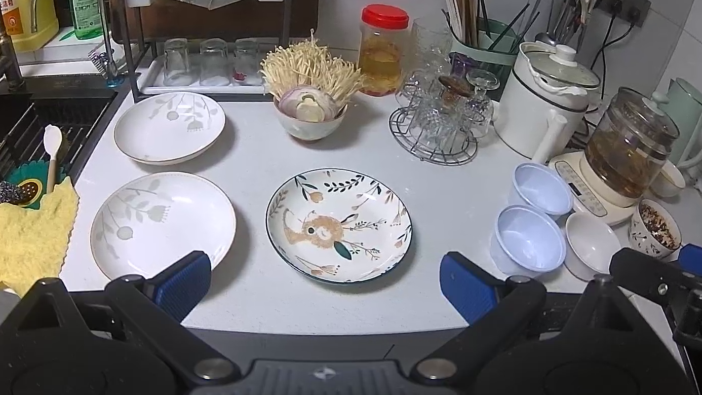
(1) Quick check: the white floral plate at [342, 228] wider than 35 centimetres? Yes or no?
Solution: no
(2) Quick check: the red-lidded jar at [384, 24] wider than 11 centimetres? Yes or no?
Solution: no
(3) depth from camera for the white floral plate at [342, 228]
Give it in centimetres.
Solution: 49.0 centimetres
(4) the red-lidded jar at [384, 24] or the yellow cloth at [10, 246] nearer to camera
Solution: the yellow cloth
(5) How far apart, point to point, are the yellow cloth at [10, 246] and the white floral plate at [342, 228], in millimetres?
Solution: 469 millimetres
